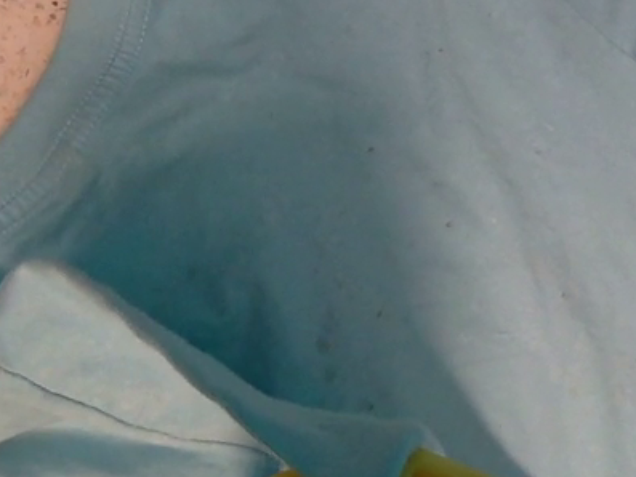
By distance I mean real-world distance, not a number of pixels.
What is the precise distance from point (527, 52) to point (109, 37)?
0.183 metres

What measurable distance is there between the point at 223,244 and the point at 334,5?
0.109 metres

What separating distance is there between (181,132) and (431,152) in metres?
0.108

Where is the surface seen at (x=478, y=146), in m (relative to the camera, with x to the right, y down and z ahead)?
(0.074, -0.043, 0.284)

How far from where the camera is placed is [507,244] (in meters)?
0.292

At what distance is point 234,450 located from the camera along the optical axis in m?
0.225

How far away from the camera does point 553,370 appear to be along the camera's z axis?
0.304 meters

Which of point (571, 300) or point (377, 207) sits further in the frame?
point (571, 300)

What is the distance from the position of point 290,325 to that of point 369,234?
0.170ft

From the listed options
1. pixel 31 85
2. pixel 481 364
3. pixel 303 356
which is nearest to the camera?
pixel 31 85

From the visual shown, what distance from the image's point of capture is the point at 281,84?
0.259 m

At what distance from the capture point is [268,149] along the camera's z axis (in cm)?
25.9

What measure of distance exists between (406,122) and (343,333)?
0.318ft

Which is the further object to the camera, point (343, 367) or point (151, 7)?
point (343, 367)

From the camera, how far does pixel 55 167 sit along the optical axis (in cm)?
23.7

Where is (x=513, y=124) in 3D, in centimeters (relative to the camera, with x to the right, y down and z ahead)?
(9.2, -5.4, 28.9)

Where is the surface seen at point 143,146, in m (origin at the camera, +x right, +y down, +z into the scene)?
(-0.066, -0.035, 0.246)

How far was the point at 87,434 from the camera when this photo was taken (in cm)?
22.1

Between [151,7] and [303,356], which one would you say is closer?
[151,7]

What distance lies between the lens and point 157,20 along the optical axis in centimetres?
24.5

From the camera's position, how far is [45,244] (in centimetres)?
23.8

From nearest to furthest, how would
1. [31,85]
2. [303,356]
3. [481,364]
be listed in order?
1. [31,85]
2. [303,356]
3. [481,364]

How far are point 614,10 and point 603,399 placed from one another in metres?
0.199
